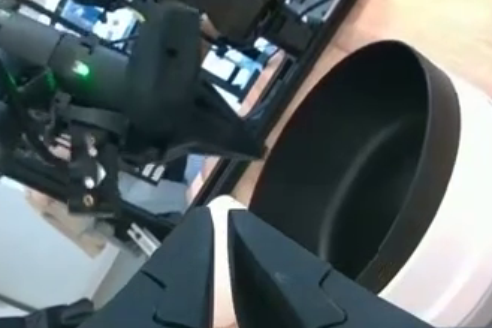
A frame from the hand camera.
The off-center distance of the black bowl near 365,162 from the gripper centerline is 103mm right.
The approach-axis offset between the TCP and the black bowl near 365,162 is 187mm.
